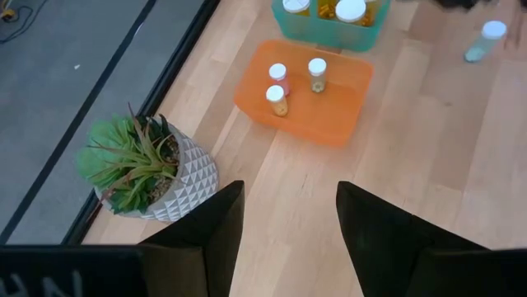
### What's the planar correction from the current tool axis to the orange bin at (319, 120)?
right: 7.7 cm; down: 4.8 cm

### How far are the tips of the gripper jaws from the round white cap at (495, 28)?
approx 44.2 cm

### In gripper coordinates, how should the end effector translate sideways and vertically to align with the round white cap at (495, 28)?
right: 30.7 cm; up: 9.0 cm

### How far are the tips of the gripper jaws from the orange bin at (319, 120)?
approx 35.1 cm

